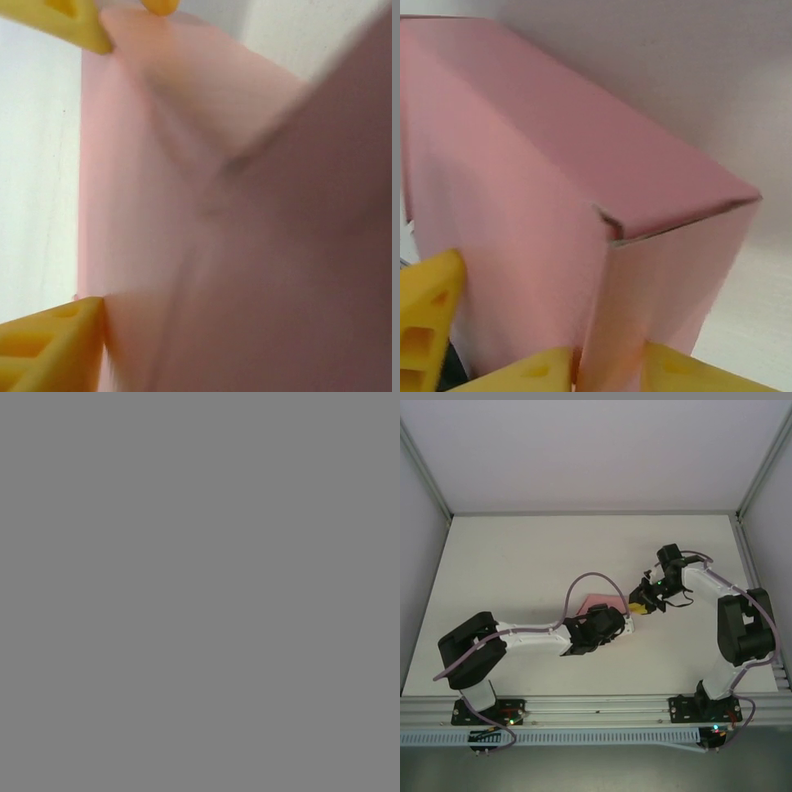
Operator: The pink paper box located at 540,166 sits on which side of the fingers, left or right?
Robot: left
Operator: To get the pink paper box located at 540,166 straight ahead of the gripper, up or down in its camera view?
Robot: up
